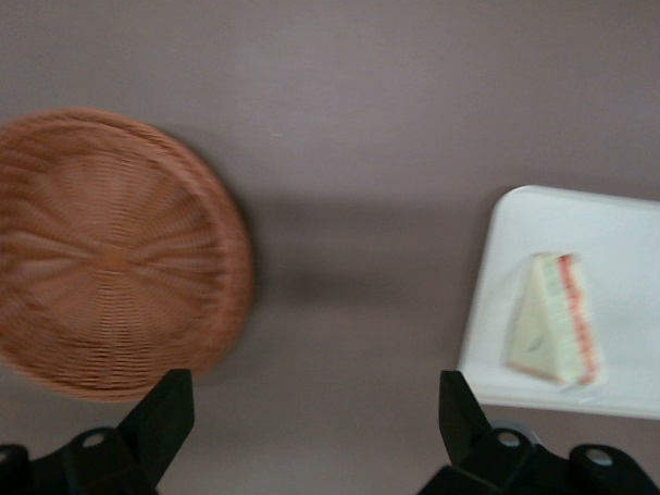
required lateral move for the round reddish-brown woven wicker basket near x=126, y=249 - left
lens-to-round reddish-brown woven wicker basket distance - 44 centimetres
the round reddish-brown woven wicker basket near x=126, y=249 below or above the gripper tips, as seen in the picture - above
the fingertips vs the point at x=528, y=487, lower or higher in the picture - higher
